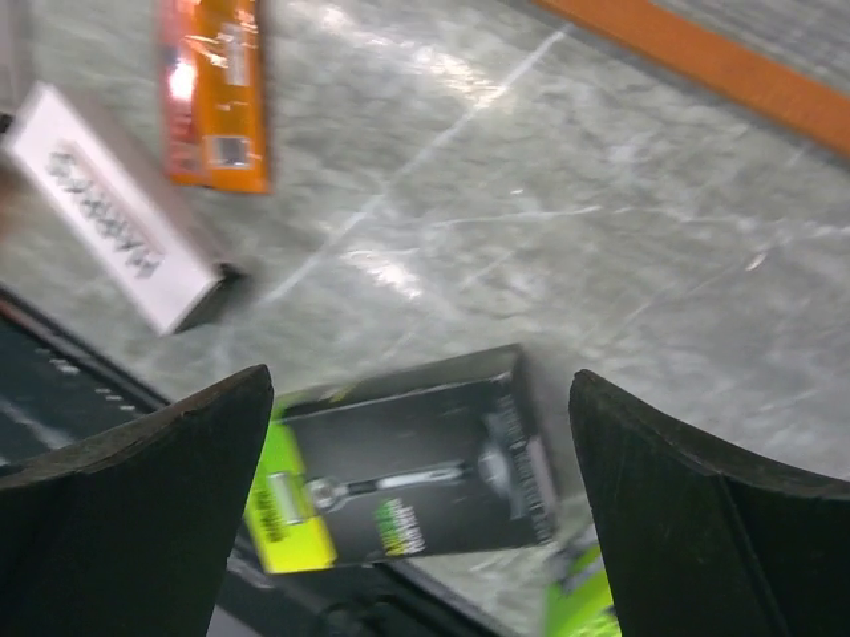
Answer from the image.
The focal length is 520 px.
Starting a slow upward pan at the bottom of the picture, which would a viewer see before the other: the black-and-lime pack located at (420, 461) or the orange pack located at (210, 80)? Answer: The black-and-lime pack.
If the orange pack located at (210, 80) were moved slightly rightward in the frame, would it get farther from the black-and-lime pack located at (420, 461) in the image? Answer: No.
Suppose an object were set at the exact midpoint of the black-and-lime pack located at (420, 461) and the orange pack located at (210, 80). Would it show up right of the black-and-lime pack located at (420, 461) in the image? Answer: No.
